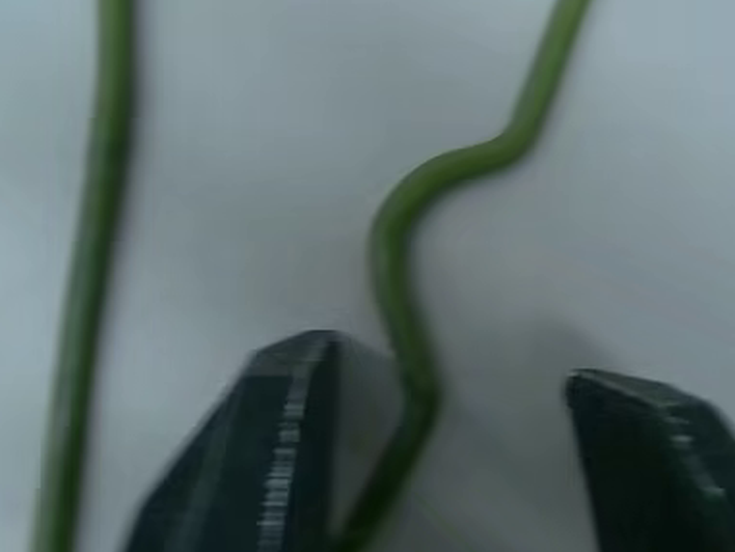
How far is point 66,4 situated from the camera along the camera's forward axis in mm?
109

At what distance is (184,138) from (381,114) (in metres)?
0.03

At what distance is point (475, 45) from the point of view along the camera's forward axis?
11.3 cm

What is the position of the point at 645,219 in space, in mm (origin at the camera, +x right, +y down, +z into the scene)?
(42, -9, 114)

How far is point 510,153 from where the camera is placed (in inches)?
4.39

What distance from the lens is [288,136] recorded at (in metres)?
0.11

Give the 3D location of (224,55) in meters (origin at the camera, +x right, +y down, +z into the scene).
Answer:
(-0.019, -0.030, 0.106)

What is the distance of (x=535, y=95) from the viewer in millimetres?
114

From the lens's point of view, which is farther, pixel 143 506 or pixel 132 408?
pixel 132 408

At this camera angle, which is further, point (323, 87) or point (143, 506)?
point (323, 87)

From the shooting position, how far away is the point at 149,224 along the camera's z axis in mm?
103

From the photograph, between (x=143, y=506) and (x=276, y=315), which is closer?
(x=143, y=506)

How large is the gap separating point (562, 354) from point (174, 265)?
55 mm

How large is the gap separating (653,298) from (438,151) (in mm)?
38

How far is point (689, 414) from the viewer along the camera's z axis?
0.249ft

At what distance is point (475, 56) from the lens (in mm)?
113

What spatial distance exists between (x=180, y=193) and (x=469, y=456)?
0.05 metres

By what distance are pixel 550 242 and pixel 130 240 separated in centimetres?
5.8

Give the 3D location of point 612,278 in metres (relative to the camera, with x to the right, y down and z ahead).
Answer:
(0.036, 0.000, 0.111)

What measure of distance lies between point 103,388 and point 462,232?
0.172 feet

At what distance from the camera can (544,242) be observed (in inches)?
4.31
